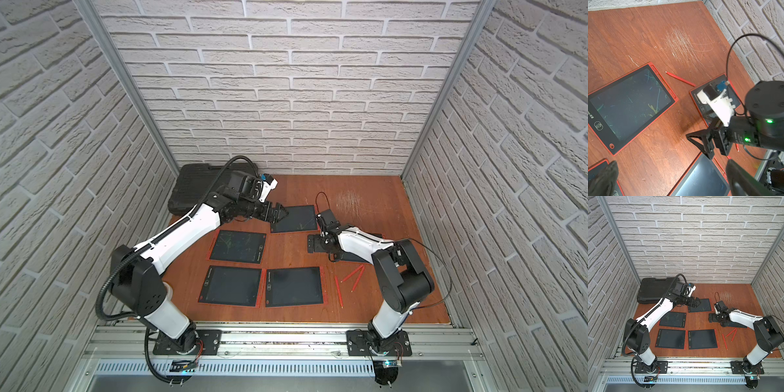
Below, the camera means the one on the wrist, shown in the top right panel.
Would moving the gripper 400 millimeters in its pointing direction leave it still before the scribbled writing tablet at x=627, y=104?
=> no
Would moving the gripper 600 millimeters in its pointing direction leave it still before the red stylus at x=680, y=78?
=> no
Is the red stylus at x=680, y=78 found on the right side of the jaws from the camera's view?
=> yes
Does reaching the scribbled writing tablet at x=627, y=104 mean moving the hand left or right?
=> Confirmed: left.
